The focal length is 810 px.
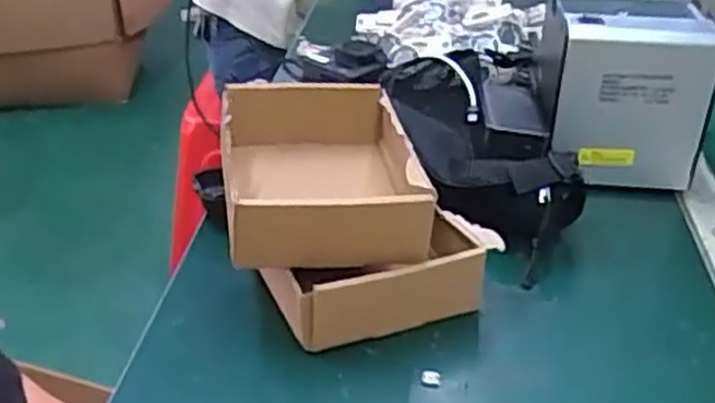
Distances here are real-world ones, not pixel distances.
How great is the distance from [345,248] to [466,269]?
0.087 m

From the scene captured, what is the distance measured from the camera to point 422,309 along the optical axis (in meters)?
0.554

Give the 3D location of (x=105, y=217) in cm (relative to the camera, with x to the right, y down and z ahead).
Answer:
(-67.5, 4.4, 214.4)

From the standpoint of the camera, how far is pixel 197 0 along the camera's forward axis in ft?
4.153

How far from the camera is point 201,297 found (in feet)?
1.928

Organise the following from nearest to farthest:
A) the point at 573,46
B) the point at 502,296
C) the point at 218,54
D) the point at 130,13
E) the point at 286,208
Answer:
the point at 286,208
the point at 502,296
the point at 573,46
the point at 218,54
the point at 130,13

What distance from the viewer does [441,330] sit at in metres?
0.565

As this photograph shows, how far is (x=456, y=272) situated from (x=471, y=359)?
2.31 inches

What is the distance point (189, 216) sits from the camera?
4.644 feet

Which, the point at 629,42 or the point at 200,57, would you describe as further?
the point at 200,57

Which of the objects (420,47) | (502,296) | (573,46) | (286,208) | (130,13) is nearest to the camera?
(286,208)

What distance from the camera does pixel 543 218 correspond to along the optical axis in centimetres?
62.5

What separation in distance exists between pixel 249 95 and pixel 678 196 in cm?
38.3

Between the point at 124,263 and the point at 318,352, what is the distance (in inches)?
64.60

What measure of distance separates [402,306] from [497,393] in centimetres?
8.2

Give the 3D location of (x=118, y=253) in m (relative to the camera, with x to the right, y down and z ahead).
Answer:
(-0.622, 0.136, 2.088)

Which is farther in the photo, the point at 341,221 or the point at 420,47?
the point at 420,47

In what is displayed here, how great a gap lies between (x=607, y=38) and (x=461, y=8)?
41.5 centimetres

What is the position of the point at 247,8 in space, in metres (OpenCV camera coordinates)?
(-0.169, -0.297, 1.232)

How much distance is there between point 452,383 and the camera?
526 millimetres

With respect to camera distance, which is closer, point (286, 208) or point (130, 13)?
point (286, 208)

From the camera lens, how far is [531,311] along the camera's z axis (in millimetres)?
588

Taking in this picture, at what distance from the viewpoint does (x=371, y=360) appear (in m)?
0.539
